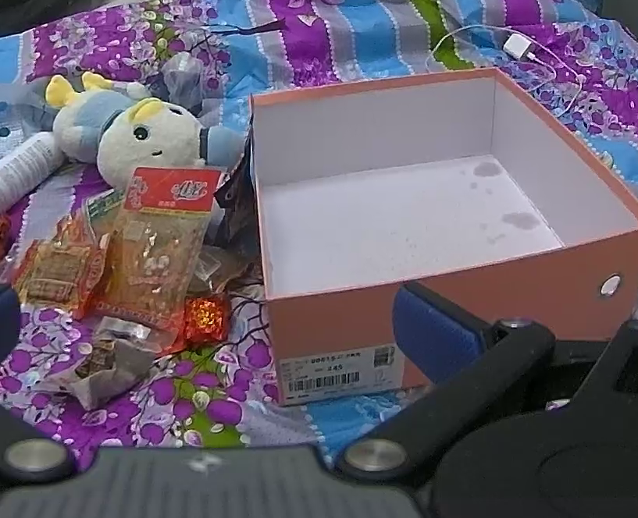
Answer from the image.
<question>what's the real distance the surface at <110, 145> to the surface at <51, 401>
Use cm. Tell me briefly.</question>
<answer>About 32.3 centimetres, straight-line.</answer>
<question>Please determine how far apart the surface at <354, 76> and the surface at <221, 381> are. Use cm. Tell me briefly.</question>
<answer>Around 61.7 centimetres.</answer>
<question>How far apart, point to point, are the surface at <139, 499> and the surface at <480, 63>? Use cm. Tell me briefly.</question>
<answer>Roughly 99.8 centimetres.</answer>
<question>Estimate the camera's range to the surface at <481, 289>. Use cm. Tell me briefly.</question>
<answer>Roughly 39.6 centimetres from the viewpoint.</answer>
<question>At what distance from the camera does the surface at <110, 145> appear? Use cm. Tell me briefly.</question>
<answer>Somewhere near 64.0 centimetres.</answer>
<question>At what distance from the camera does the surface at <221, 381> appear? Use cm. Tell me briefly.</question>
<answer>46.4 centimetres or so.</answer>
